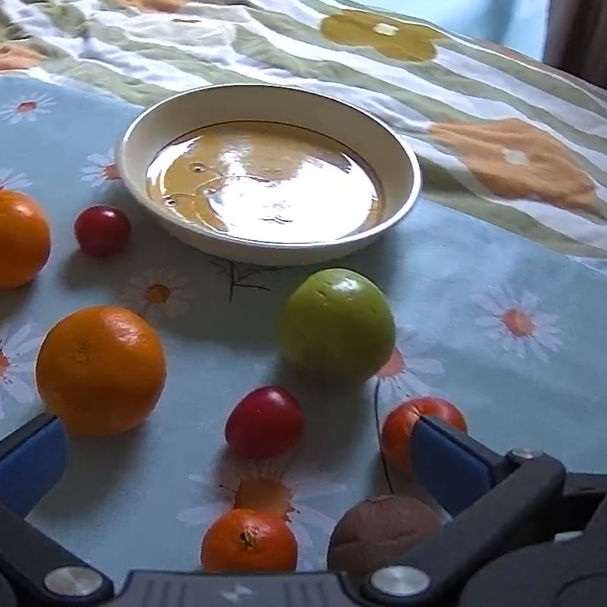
Cropping in from just one edge, from which edge, top or bottom, would the red cherry tomato at pixel (264,421) survive longer than the brown fruit at pixel (382,539)?
bottom

To close the gap between the small tangerine at pixel (249,541) and the brown fruit at pixel (382,539) by moving only the brown fruit at pixel (382,539), which way should the arm slide it in the image, right or left?
left

Scanning the picture right to left like Arabic text, which would you reach first, the brown fruit at pixel (382,539) or the small tangerine at pixel (249,541)?
the brown fruit

In a NumPy image array indexed as img[row, col] with row 0 at the top, is the row index of the red cherry tomato at pixel (264,421) smaller than that of the small tangerine at pixel (249,541)?
yes

